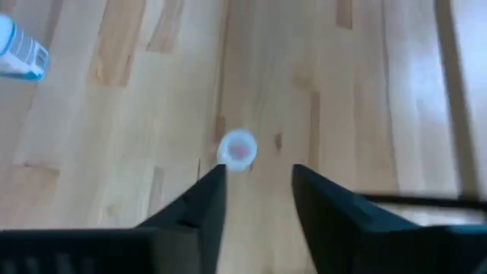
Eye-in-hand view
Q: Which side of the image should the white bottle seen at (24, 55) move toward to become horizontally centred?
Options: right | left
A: right
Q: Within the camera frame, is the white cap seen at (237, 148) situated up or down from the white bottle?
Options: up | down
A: down
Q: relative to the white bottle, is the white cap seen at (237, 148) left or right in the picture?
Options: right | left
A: right
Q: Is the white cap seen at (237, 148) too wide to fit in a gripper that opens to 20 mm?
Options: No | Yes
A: Yes
